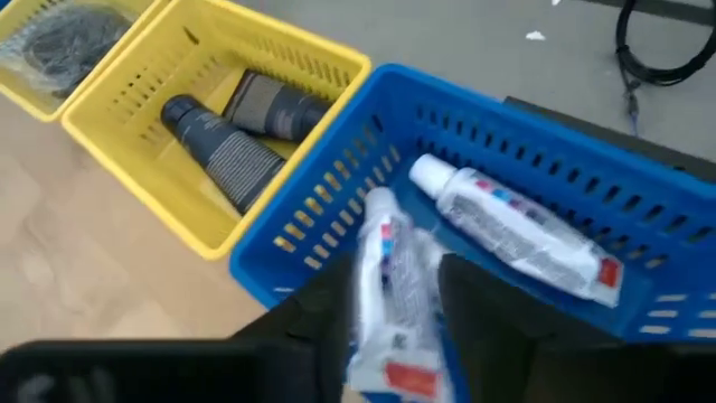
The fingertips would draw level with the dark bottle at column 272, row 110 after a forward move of 4.9 inches.
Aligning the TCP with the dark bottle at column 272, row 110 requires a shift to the left.
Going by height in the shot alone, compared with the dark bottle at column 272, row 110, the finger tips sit lower.
